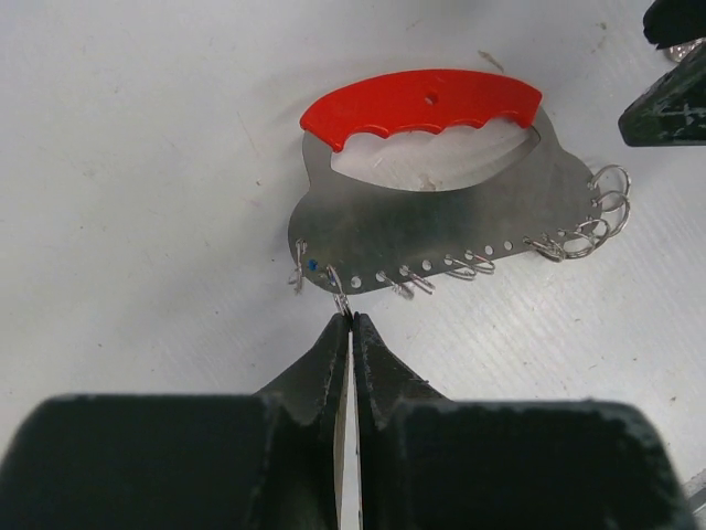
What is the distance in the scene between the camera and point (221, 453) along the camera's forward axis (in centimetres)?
3.1

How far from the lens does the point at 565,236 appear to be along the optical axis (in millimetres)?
210

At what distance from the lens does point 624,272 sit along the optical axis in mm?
214

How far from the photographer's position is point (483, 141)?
20.9 centimetres

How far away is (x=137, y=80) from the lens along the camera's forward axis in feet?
0.672

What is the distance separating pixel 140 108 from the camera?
0.206m

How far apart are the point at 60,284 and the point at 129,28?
0.128m

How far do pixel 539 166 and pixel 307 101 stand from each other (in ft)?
0.382

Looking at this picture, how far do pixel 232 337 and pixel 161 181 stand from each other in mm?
83

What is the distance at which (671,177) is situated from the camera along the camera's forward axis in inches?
8.34

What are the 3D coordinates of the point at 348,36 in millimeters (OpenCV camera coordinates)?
(-3, -111, 206)

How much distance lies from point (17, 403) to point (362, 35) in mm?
247

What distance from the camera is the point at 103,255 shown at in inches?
8.23

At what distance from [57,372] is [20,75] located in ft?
0.472

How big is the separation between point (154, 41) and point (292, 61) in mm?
66

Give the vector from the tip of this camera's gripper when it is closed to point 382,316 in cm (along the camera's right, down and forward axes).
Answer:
(1.4, 0.5, 6.3)

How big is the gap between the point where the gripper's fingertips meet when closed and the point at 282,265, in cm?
7.3

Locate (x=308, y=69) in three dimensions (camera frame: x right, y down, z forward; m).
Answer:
(-0.022, -0.096, 0.206)

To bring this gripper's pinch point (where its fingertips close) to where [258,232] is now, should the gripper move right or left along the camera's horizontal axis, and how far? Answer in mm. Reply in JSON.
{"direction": "left", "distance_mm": 46}

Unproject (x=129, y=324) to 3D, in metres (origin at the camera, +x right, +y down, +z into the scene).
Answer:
(-0.110, 0.027, 0.211)

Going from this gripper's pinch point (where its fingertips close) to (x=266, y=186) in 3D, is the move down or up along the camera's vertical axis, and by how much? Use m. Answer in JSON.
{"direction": "up", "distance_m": 0.058}

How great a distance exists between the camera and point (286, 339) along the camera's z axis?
21.3 centimetres
